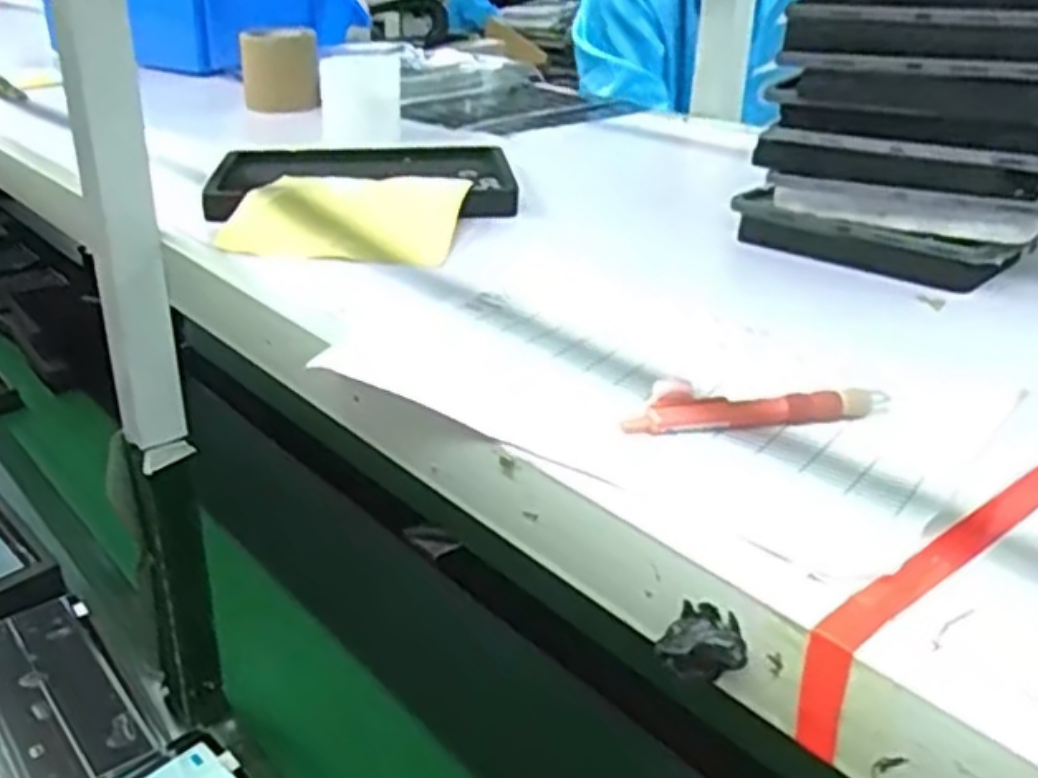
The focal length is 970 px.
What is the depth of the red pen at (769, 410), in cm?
44.5
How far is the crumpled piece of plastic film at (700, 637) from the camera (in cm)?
36.1
